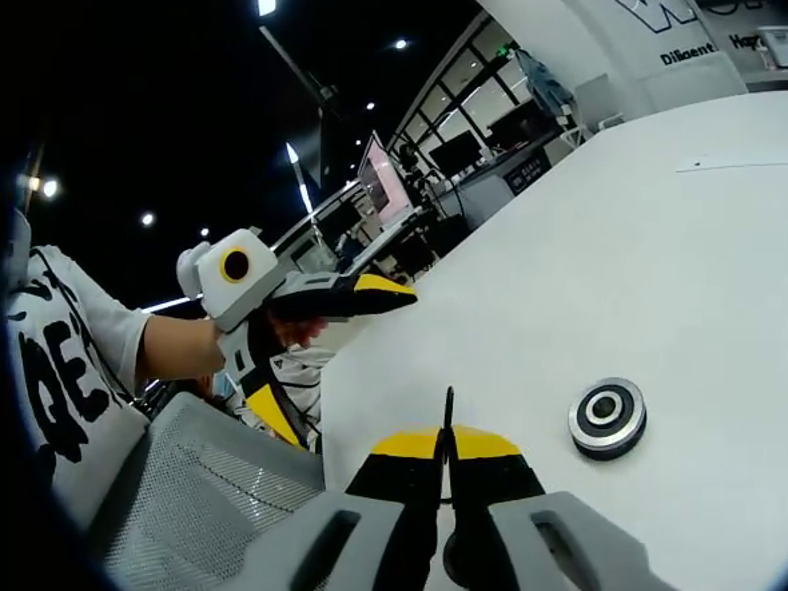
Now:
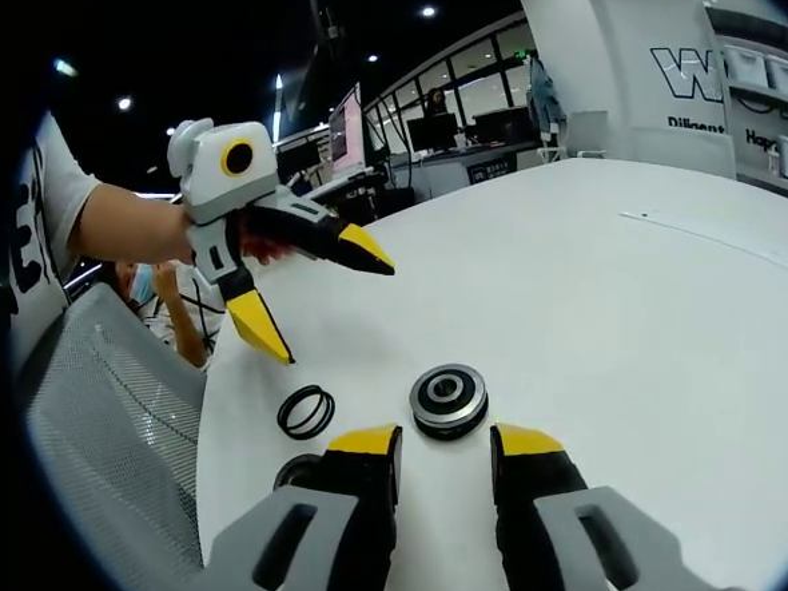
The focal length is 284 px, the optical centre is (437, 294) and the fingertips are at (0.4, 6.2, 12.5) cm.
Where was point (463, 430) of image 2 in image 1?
[625, 449]
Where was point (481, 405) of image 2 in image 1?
[641, 421]
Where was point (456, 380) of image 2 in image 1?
[614, 397]
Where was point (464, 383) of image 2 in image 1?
[622, 400]
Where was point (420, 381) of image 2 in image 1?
[576, 404]
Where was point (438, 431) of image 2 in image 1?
[602, 453]
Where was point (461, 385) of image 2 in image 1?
[620, 403]
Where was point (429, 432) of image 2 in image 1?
[592, 455]
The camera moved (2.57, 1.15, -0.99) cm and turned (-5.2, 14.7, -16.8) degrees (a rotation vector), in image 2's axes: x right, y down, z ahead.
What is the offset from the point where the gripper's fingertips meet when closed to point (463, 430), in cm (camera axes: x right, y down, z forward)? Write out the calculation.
Same point in image 1: (625, 449)
Lens distortion: too large to triangulate
Depth ≈ 13.6 cm
Right of the camera ≈ 1.4 cm
Down from the camera ≈ 7.1 cm
Offset = (right, down, depth) - fingertips = (1.4, 7.1, 13.6) - (0.4, 6.2, 12.5) = (1.0, 0.9, 1.1) cm
Between the fingers? maybe
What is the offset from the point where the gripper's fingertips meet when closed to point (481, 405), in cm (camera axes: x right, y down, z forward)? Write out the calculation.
Same point in image 1: (641, 421)
Lens distortion: too large to triangulate
Depth ≈ 13.7 cm
Right of the camera ≈ 2.3 cm
Down from the camera ≈ 5.7 cm
Offset = (right, down, depth) - fingertips = (2.3, 5.7, 13.7) - (0.4, 6.2, 12.5) = (1.9, -0.5, 1.2) cm
Between the fingers? maybe
